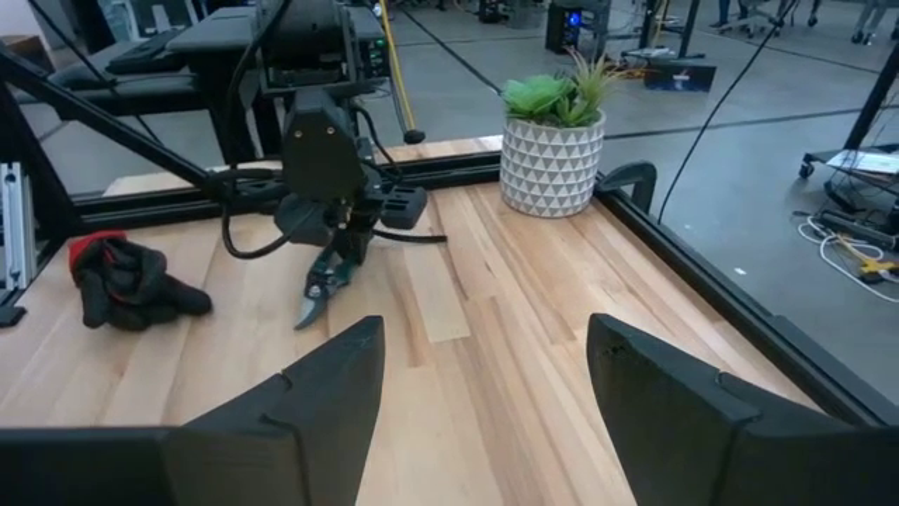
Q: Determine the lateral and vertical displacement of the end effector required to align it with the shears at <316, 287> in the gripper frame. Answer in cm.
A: 14.9 cm to the left, then 14.6 cm down
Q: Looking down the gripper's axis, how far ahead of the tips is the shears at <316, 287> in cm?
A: 34.7 cm
